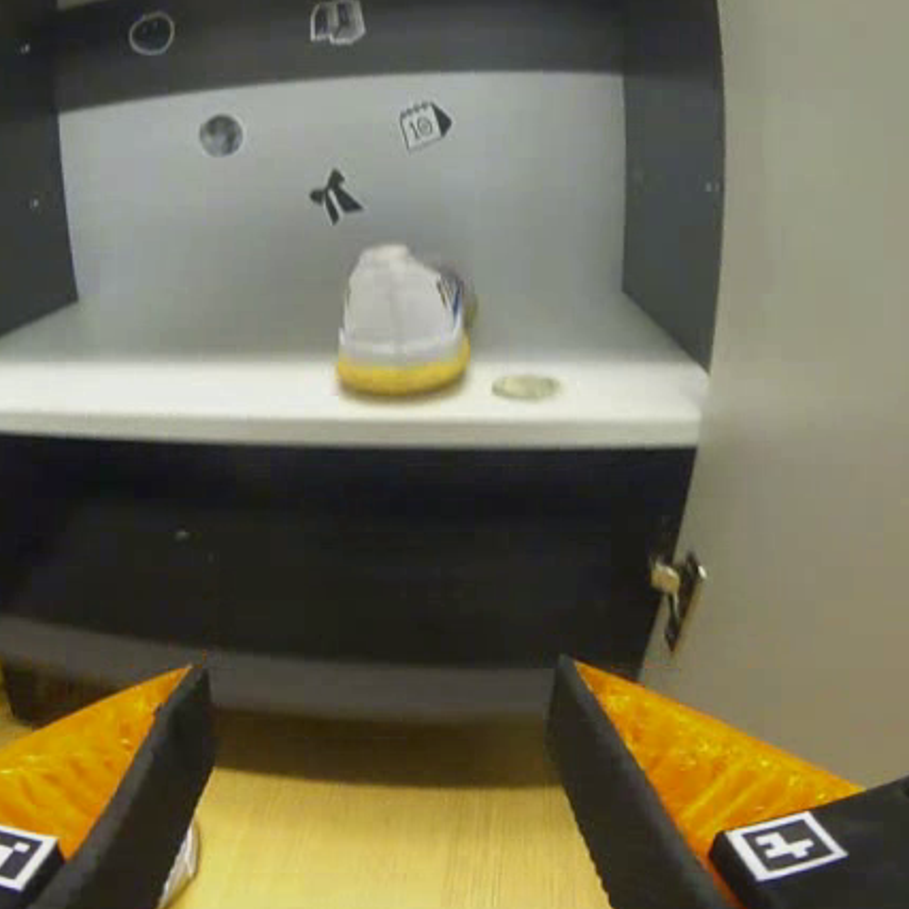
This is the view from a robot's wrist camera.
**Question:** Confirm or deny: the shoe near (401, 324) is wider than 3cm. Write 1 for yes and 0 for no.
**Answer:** 1

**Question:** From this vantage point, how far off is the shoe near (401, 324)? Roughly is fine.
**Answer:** The shoe near (401, 324) sits about 28cm away.

